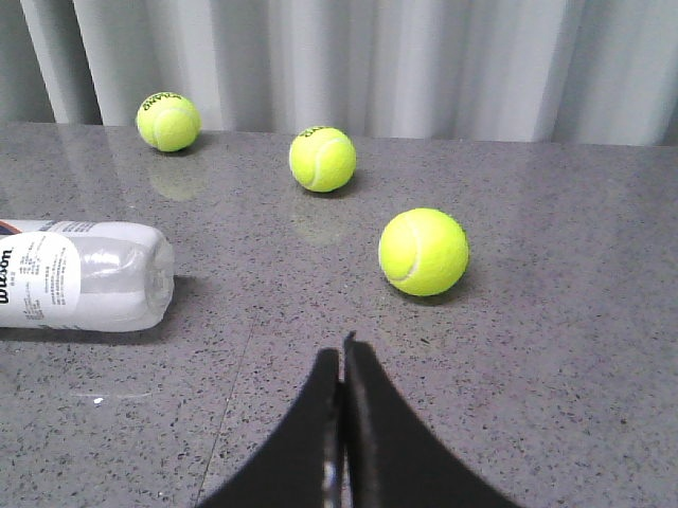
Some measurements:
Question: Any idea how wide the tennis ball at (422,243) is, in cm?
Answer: I'd estimate 6.6 centimetres.

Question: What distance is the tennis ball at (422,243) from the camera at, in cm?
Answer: Somewhere near 36.8 centimetres.

